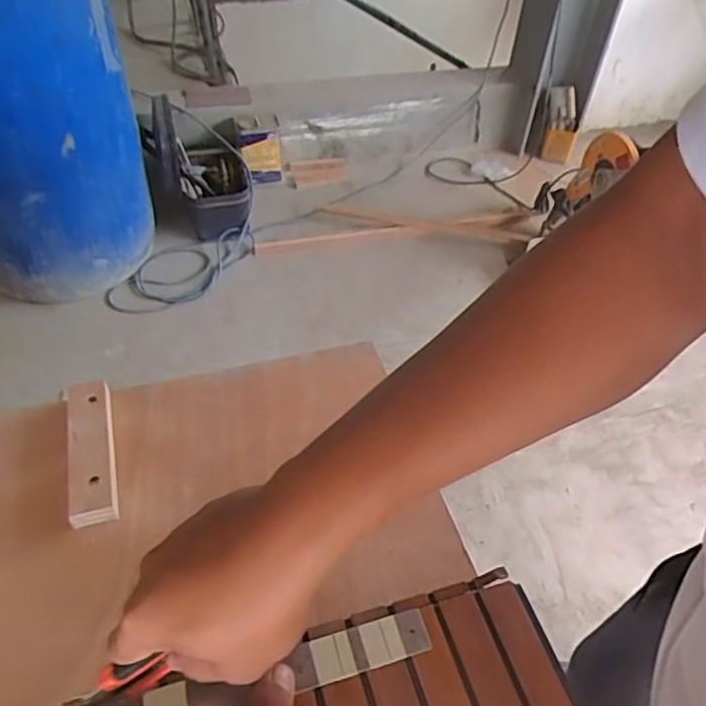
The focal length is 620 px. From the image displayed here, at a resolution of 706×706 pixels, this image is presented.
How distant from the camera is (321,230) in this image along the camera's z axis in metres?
2.260

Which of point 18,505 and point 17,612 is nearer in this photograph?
point 17,612

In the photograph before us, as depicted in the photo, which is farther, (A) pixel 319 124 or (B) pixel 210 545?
(A) pixel 319 124

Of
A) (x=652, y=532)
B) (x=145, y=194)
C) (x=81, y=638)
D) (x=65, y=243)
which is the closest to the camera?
(x=81, y=638)

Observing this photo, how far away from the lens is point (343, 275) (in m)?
2.118

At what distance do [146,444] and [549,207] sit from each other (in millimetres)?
2087

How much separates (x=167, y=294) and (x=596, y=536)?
1453 millimetres

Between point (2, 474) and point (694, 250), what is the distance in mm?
541

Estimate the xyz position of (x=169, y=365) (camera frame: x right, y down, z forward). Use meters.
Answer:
(-0.546, 0.039, 1.860)

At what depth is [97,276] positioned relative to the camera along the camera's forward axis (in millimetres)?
1956

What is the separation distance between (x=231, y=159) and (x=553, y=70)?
1347mm

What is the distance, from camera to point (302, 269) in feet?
6.929

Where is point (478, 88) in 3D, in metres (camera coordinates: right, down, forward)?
(0.520, -1.093, 2.586)

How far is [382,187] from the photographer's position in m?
2.514

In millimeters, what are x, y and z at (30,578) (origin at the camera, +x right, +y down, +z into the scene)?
(-245, 172, 474)

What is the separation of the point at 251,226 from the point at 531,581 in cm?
150.3

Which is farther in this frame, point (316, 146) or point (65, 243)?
point (316, 146)

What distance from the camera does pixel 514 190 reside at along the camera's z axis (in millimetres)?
2451

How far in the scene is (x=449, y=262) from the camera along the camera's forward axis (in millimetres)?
2191

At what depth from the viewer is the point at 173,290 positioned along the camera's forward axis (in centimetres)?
204.6

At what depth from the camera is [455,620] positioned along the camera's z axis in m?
0.415

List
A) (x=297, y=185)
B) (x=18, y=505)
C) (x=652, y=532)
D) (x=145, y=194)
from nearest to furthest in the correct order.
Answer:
(x=18, y=505), (x=652, y=532), (x=145, y=194), (x=297, y=185)

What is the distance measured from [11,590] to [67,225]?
1557 millimetres
